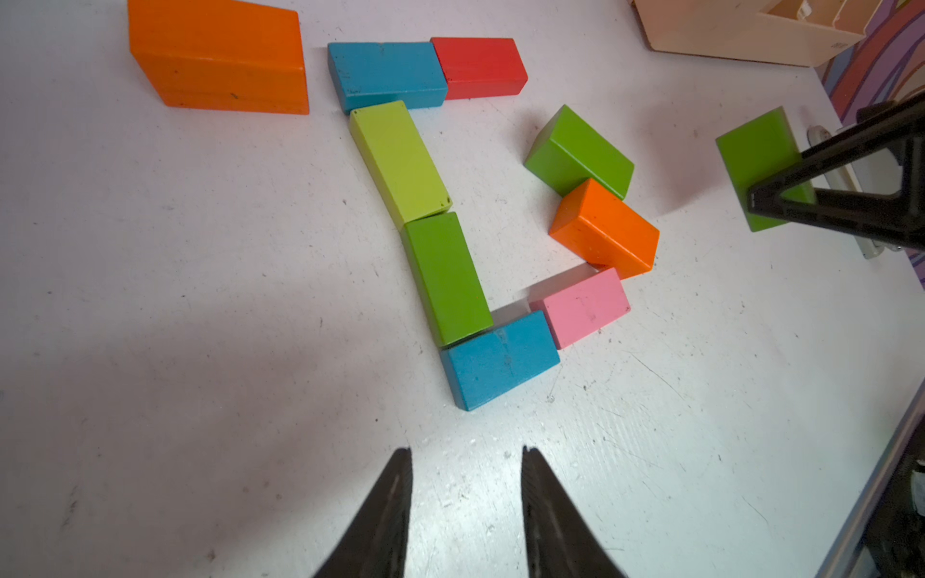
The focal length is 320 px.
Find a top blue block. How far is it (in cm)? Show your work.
Position in the image: (393, 71)
Opposite edges: (332, 78), (442, 70)
Size in pixels = sqrt((442 - 332)^2 + (78 - 70)^2) = 110 px
True size ≈ 6.0 cm
Depth = focal length * true size / size in pixels = 320 * 6.0 / 110 = 17.5 cm
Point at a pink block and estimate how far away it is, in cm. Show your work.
Position in the image: (592, 304)
Opposite edges: (571, 286), (594, 331)
Size in pixels = sqrt((594 - 571)^2 + (331 - 286)^2) = 51 px
True size ≈ 2.8 cm
Depth = focal length * true size / size in pixels = 320 * 2.8 / 51 = 17.6 cm
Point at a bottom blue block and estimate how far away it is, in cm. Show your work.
Position in the image: (502, 358)
Opposite edges: (449, 383), (552, 340)
Size in pixels = sqrt((552 - 449)^2 + (383 - 340)^2) = 112 px
True size ≈ 6.0 cm
Depth = focal length * true size / size in pixels = 320 * 6.0 / 112 = 17.1 cm
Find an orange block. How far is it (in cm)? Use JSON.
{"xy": [217, 53], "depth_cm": 12.9}
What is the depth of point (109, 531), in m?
0.112
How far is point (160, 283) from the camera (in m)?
0.131
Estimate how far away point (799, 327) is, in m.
0.291
